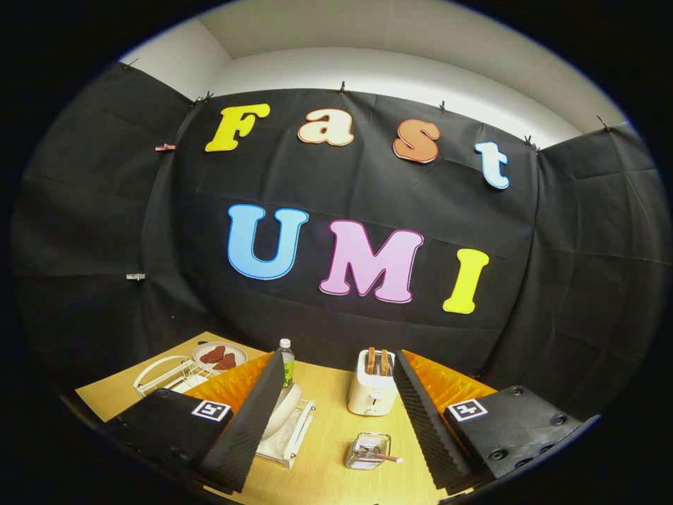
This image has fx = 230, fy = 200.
distance from camera to the surface at column 517, row 139 ... 78.5 cm.
the surface at column 449, row 227 z distance from camera ... 81.5 cm.
the surface at column 389, row 221 z-depth ... 82.2 cm.
